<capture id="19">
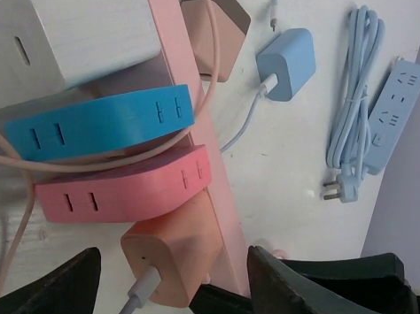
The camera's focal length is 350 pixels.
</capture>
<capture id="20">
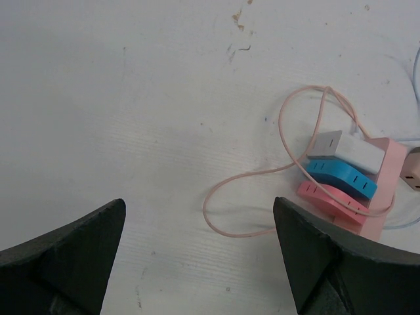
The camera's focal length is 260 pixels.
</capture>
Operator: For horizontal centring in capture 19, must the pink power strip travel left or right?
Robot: Right.
